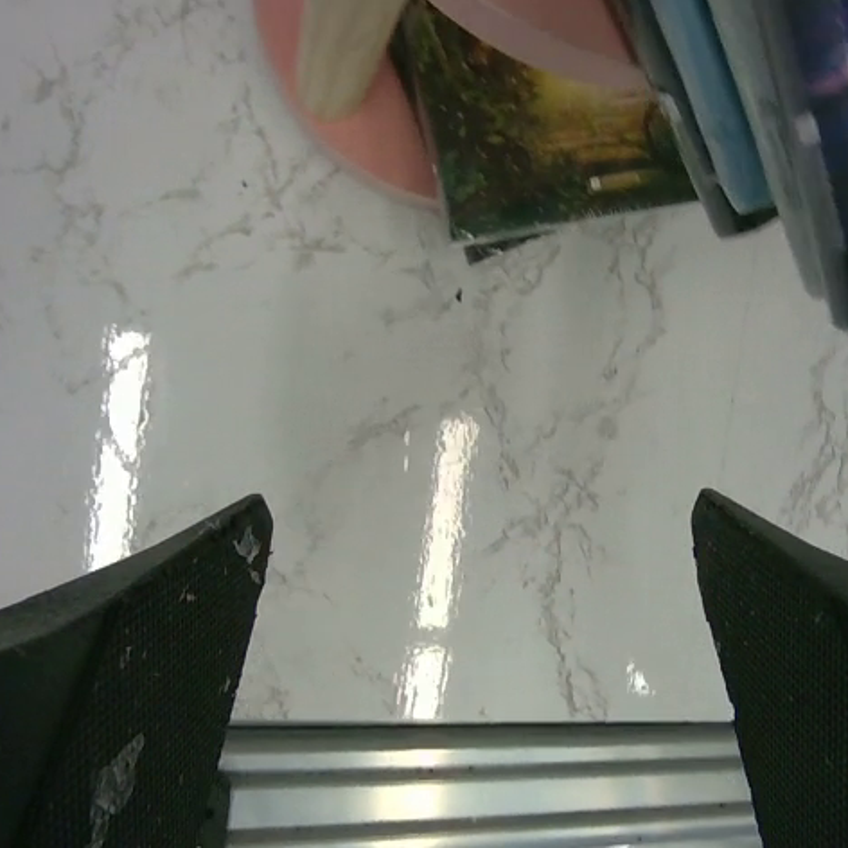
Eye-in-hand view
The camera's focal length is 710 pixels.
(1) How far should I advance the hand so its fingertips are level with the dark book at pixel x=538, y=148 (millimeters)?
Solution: 199 mm
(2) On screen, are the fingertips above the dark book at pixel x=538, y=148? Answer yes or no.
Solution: no
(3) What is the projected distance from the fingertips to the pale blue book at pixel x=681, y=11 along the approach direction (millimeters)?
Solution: 70 mm
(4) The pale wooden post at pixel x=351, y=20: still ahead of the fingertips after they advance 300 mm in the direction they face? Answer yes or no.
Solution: no
